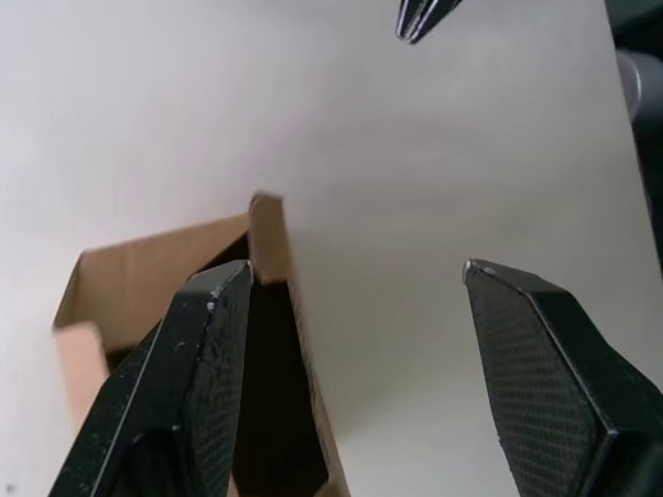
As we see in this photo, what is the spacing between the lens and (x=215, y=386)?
7.1cm

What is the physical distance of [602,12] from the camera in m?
0.27

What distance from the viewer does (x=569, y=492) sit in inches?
2.57

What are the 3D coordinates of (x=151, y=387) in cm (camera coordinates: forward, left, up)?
(6.2, 2.2, -1.7)

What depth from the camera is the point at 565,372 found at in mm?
66

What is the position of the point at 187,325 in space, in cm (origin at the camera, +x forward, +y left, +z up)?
(6.9, 2.0, -1.1)

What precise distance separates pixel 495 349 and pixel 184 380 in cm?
5.5

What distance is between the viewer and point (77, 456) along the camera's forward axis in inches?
2.23

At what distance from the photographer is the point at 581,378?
64 mm

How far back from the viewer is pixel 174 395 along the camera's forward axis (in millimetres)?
60

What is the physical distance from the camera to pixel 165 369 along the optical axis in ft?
0.21

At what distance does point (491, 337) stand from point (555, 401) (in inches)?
0.94

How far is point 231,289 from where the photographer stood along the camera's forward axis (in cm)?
8.2

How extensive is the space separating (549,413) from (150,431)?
0.05 m

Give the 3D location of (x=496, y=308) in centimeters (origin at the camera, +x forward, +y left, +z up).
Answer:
(8.9, -2.9, -1.0)
